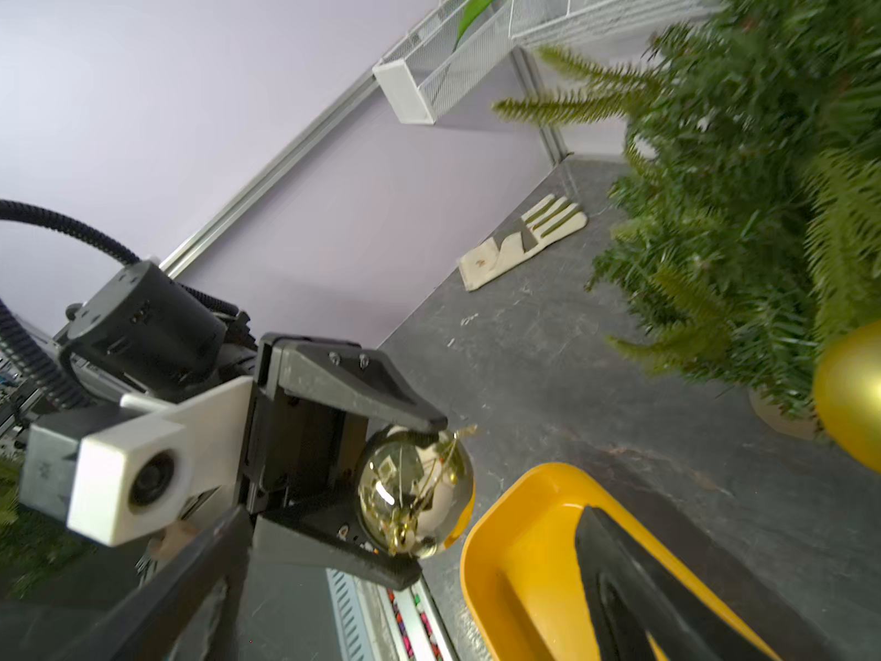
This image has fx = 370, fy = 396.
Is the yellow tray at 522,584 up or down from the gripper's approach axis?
down
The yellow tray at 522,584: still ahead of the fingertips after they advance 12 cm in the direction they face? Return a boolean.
true
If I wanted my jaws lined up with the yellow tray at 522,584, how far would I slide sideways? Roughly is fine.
right 0.12 m
